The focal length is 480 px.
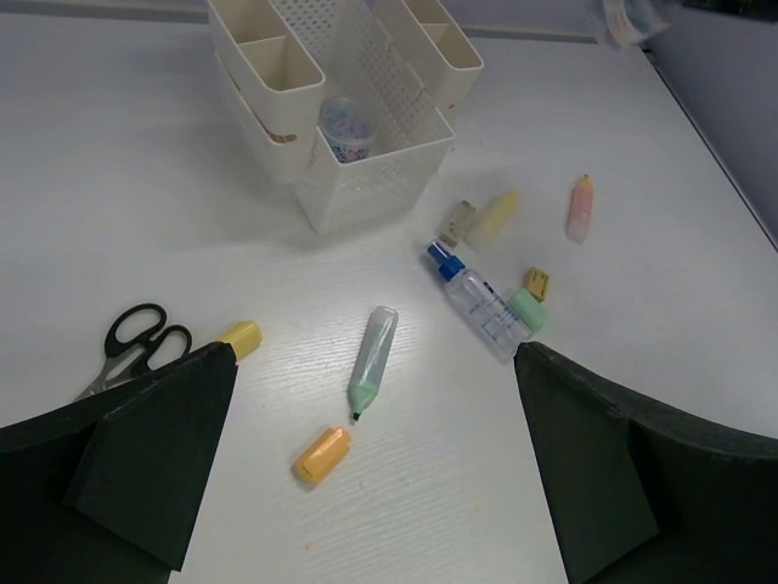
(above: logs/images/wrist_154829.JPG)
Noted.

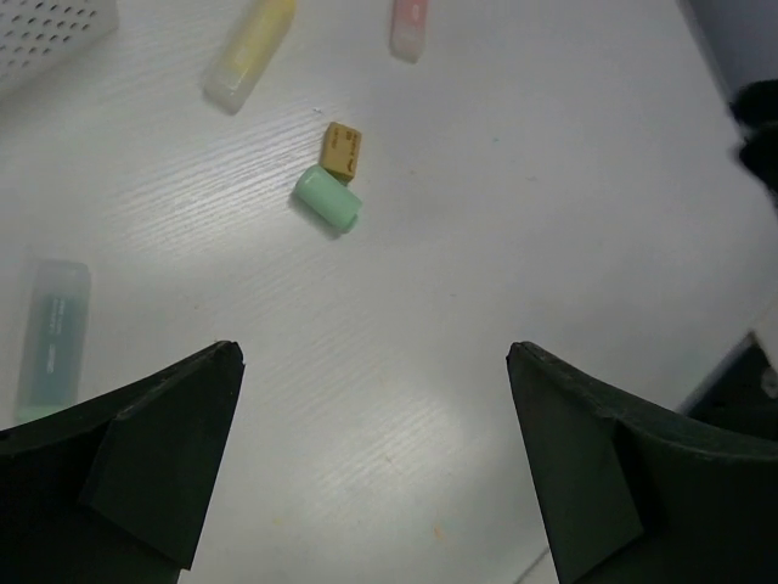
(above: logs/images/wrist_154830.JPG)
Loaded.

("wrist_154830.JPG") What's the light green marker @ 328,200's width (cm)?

2.4cm

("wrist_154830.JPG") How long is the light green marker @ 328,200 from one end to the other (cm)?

4.2cm

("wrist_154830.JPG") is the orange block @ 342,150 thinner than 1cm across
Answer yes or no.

no

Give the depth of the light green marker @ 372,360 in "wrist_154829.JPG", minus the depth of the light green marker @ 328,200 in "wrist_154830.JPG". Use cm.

10.6cm

